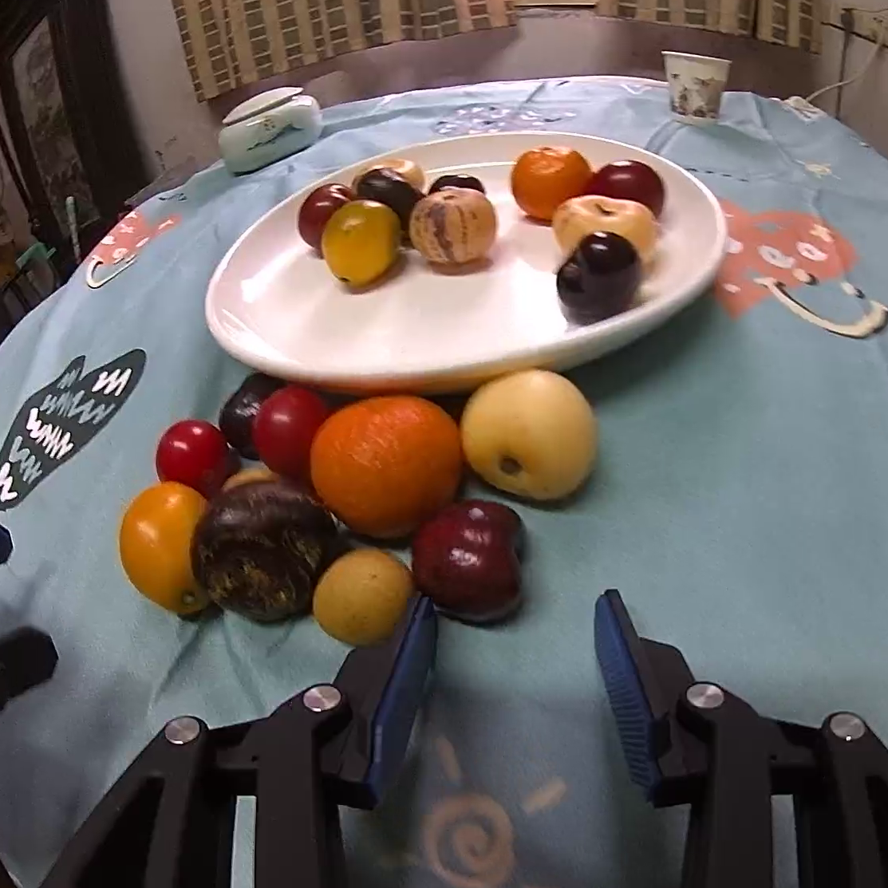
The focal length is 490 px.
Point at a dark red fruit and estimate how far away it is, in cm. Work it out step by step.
Position in the image: (468, 560)
Edge pixels: (465, 621), (467, 499)
Apparent span = √((467 - 465)² + (621 - 499)²) = 122 px
Real span ≈ 3.2 cm
Distance = focal length × real span / apparent span = 490 × 3.2 / 122 = 12.9 cm
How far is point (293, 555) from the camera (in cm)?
11.8
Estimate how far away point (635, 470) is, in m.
0.152
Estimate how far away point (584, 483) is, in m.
0.151
